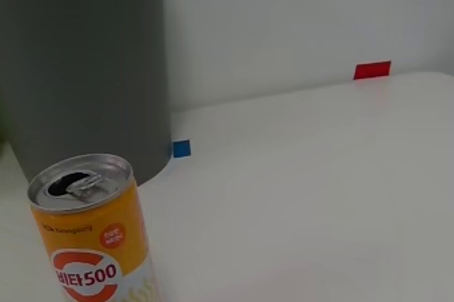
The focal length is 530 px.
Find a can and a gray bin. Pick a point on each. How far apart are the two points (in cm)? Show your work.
Can: pixel (104, 275), depth ≈ 25.6 cm
Gray bin: pixel (64, 47), depth ≈ 41.1 cm
Difference across the image ≈ 17.2 cm
Depth difference = 41.1 − 25.6 = 15.5 cm
Straight-line distance = √(difference across the image² + depth difference²) = √(17.2² + 15.5²) = 23.2 cm
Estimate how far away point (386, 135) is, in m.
0.52
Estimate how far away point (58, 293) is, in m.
0.39
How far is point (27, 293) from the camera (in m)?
0.40
